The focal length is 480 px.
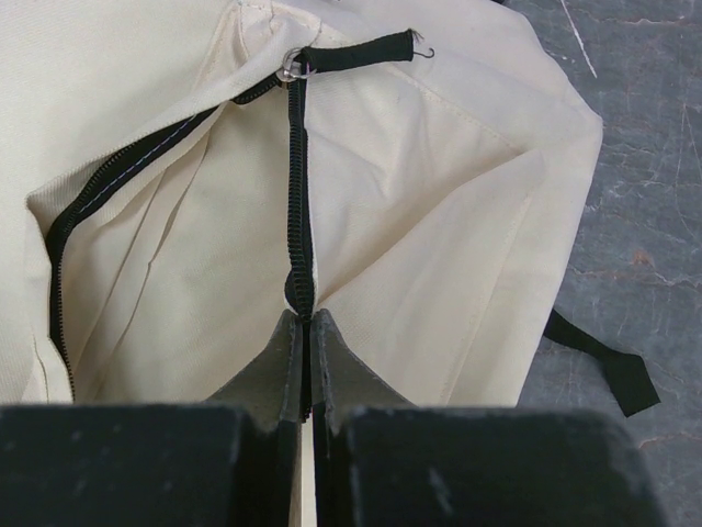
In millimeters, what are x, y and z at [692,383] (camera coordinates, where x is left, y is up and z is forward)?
(-249, -88, 366)

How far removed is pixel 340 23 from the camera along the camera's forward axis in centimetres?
22.1

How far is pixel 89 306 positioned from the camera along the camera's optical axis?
0.679 ft

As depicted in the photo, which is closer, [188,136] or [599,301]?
[188,136]

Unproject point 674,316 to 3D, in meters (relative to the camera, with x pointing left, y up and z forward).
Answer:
(-0.235, -0.039, 0.363)

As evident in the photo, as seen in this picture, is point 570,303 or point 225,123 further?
point 570,303

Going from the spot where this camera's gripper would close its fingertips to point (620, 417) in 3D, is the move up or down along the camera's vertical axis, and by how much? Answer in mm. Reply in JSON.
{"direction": "down", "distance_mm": 92}

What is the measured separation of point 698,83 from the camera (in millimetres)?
374

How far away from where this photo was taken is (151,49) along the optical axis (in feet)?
0.677

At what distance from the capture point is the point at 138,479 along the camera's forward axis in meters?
0.030

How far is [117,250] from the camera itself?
20.9 centimetres

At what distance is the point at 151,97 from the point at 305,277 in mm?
128

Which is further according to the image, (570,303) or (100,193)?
(570,303)

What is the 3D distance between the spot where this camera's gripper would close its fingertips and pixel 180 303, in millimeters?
98

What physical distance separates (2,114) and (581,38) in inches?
14.41

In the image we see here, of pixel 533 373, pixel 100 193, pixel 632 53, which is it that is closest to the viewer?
pixel 100 193

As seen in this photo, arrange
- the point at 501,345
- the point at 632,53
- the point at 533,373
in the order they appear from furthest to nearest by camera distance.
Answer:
the point at 632,53, the point at 533,373, the point at 501,345

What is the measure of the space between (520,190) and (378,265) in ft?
0.280

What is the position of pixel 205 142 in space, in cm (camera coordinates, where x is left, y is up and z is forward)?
(6.8, 5.7, 21.7)

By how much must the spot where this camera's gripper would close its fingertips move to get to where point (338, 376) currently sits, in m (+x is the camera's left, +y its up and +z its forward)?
(-0.011, -0.004, -0.057)

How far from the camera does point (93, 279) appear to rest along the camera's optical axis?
0.676ft

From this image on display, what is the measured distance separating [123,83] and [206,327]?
0.387 ft

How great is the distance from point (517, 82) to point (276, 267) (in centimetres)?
15.9

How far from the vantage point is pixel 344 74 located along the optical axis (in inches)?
9.14

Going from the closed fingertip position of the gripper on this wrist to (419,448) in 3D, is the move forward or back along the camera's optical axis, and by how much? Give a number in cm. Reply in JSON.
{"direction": "back", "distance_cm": 11.6}

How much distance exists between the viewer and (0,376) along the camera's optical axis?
0.615ft

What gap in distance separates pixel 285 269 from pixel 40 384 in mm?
117
